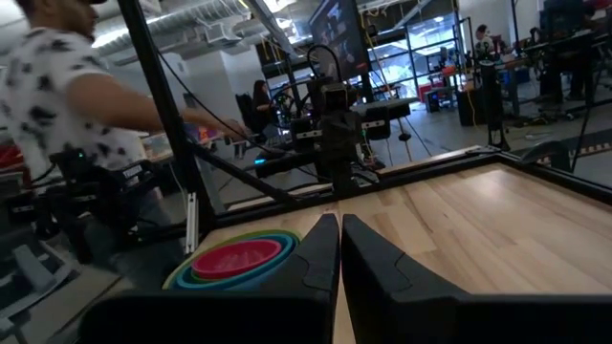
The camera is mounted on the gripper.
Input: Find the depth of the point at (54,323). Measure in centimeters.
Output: 221.5 cm
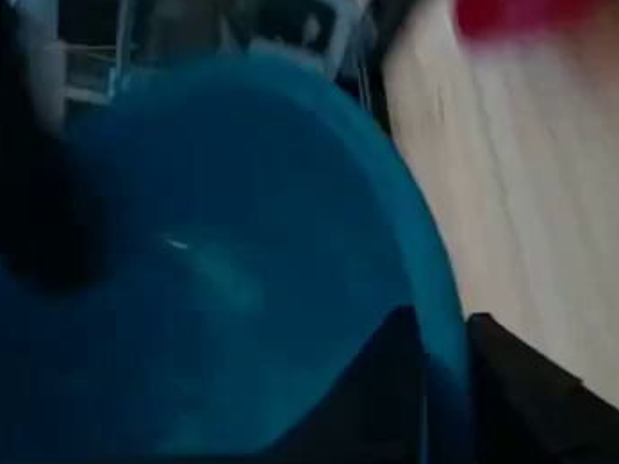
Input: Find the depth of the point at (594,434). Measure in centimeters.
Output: 5.7 cm
